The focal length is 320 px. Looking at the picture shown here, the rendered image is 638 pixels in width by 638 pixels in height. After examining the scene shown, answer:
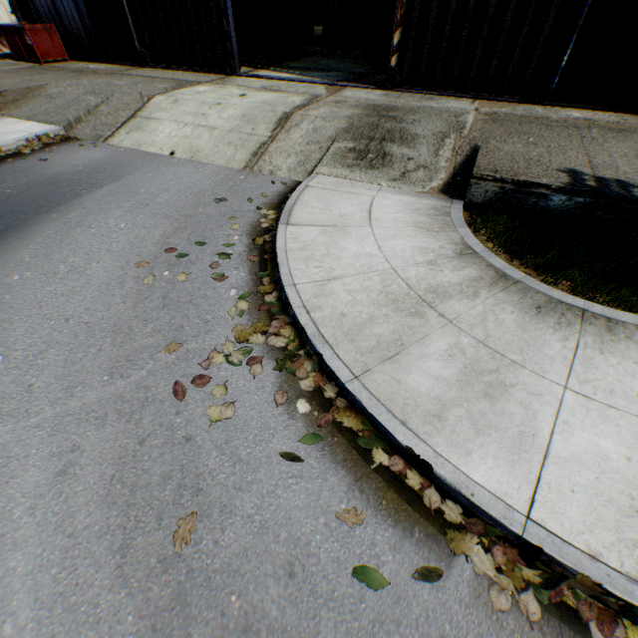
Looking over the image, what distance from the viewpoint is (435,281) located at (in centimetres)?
407

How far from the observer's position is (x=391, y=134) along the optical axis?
716 centimetres

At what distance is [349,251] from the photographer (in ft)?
14.9

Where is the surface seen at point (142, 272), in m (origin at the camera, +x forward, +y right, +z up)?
(4.48, -2.48, 0.65)

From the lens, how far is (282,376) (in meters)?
3.26

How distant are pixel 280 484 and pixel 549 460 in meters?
2.12

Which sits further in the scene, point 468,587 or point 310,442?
point 310,442

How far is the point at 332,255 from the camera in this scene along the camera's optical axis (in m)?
4.46

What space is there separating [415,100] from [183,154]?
6.69m

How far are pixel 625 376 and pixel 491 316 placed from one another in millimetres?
1265

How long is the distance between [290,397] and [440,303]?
207 centimetres

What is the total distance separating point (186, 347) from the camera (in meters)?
3.52

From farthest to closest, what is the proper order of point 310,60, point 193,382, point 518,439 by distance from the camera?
point 310,60 → point 193,382 → point 518,439

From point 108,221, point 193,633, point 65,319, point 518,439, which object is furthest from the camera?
point 108,221

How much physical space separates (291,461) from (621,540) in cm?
232

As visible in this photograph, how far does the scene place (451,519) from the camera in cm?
235

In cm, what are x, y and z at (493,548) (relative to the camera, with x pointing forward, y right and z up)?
(223, 122, -160)

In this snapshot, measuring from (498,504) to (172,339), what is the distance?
340 cm

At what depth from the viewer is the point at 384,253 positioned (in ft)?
14.8

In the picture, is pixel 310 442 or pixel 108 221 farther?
pixel 108 221

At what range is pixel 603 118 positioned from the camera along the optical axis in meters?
8.00

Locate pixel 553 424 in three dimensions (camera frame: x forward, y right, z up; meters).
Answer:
(2.70, 1.99, -0.89)

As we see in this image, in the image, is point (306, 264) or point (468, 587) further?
point (306, 264)
